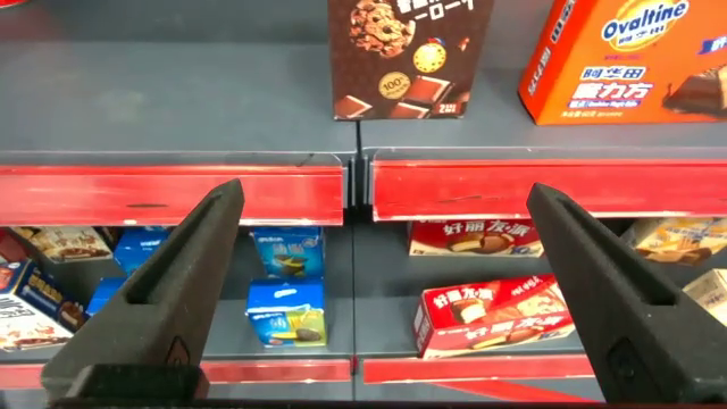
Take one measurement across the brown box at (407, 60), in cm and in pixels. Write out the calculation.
Physical span: about 8.9 cm
Edge pixels: (332, 60), (478, 60)
Span in the image = 478 - 332 = 146 px
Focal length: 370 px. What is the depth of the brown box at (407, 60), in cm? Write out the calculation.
Depth = focal length * physical span / span in the image = 370 * 8.9 / 146 = 22.6 cm
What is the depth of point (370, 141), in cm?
24.2
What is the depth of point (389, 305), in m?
0.60
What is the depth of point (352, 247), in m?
0.66
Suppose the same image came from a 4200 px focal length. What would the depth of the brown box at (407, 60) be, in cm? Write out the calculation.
Depth = focal length * physical span / span in the image = 4200 * 8.9 / 146 = 256.0 cm
